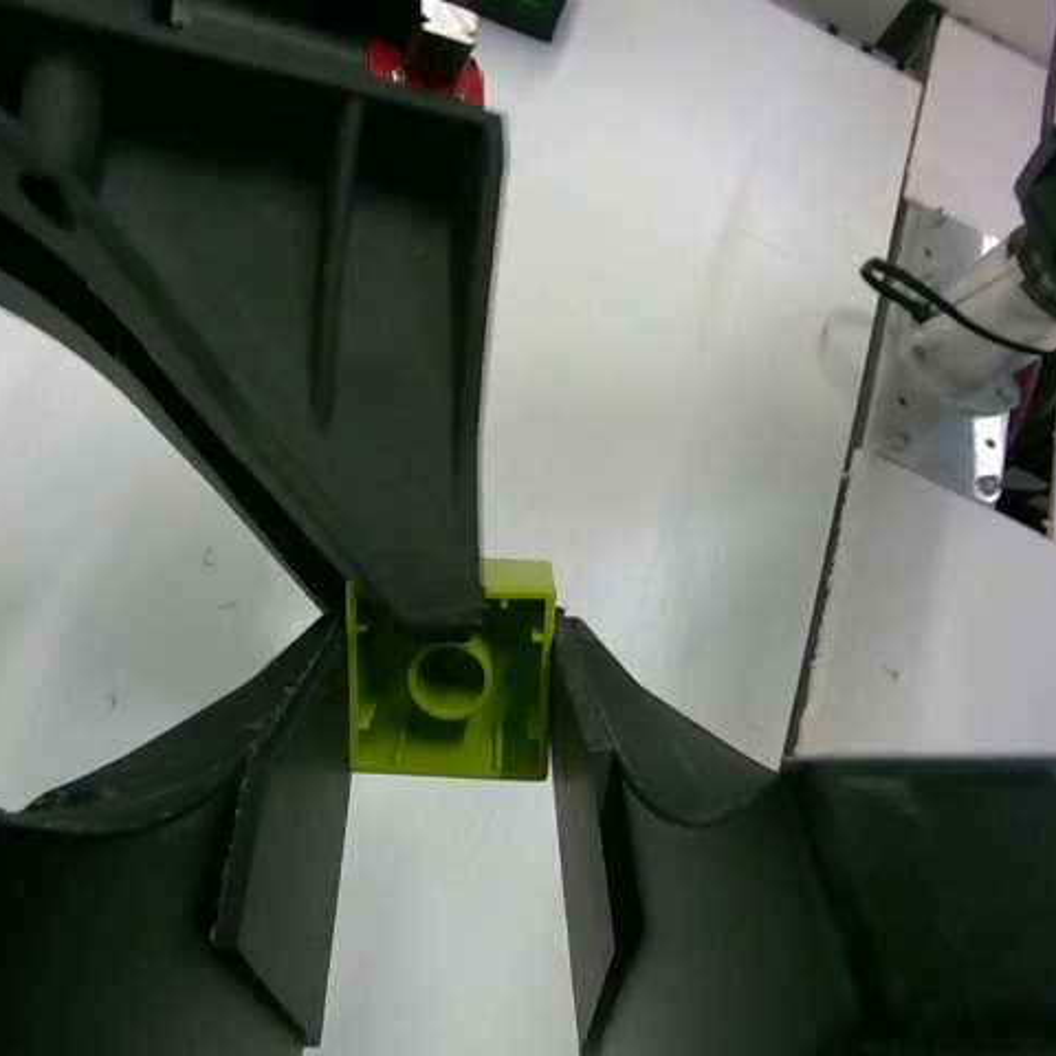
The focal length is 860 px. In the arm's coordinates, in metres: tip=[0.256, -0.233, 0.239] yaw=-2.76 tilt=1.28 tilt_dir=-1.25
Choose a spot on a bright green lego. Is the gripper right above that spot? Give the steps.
Bright green lego: pixel (441, 709)
Where the gripper would land: (451, 636)
Gap right in the picture ≈ -0.004 m
Gap up in the picture ≈ -0.015 m
Picture right, in the arm's axes = (cos(yaw), sin(yaw)) = (cos(-2.76), sin(-2.76)) = (-0.928, -0.372)
Picture up, in the arm's axes = (-sin(yaw), cos(yaw)) = (0.372, -0.928)
Move = gap right × picture right + gap up × picture up = -0.004 × (-0.928, -0.372) + (-0.015) × (0.372, -0.928) = (-0.002, 0.015) m
Goal = tip + move = (0.256, -0.233) + (-0.002, 0.015) = (0.254, -0.218) m
Length of the move = √((-0.002)² + 0.015²) = 0.015 m
Lined up (within 0.02 m)? 0.015 < 0.02, so yes
